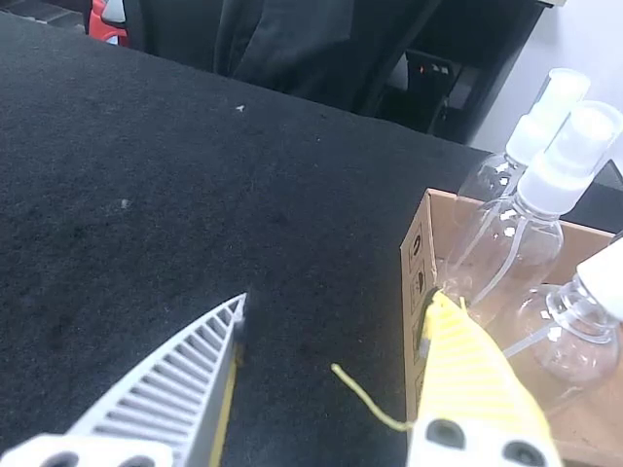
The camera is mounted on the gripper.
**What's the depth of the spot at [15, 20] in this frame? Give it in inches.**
approx. 18.4 inches

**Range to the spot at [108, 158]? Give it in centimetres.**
approx. 33.0 centimetres

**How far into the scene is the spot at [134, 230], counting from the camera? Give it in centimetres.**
approx. 28.2 centimetres

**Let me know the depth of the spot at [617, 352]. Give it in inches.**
approx. 6.0 inches

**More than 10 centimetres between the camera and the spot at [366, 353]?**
yes

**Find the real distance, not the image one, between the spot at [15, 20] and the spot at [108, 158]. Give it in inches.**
approx. 10.6 inches

